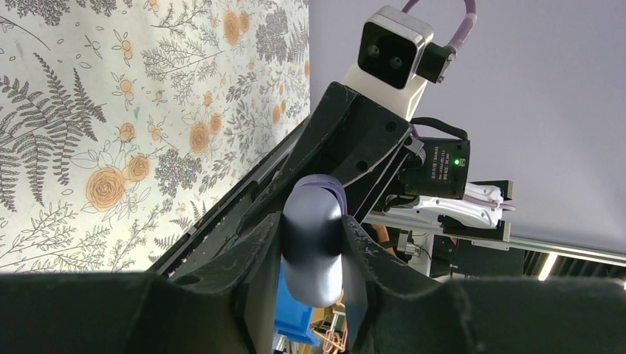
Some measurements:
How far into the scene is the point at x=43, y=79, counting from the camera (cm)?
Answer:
23.1 cm
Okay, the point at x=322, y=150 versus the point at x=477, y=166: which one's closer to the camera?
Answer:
The point at x=322, y=150
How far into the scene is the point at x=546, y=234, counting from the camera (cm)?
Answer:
89.5 cm
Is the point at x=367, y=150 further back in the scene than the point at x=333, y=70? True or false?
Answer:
False
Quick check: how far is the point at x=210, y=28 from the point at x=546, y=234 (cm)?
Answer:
99.8 cm
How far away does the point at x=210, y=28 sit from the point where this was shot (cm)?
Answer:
41.0 cm
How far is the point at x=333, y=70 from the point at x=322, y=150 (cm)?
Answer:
67.0 cm
